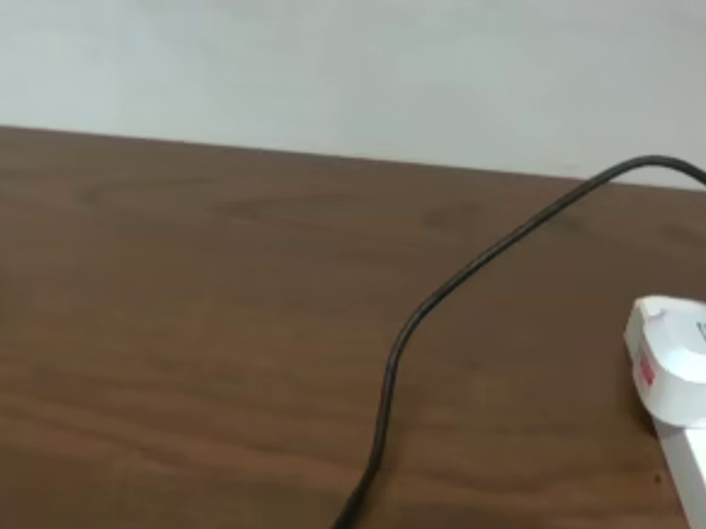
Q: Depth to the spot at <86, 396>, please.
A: 0.363 metres
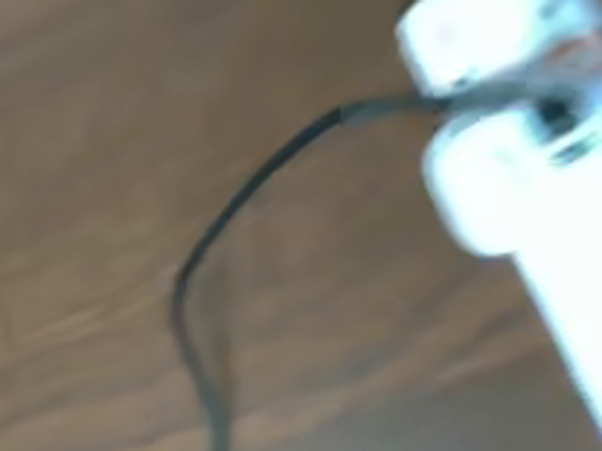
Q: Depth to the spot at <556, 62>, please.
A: 0.371 metres
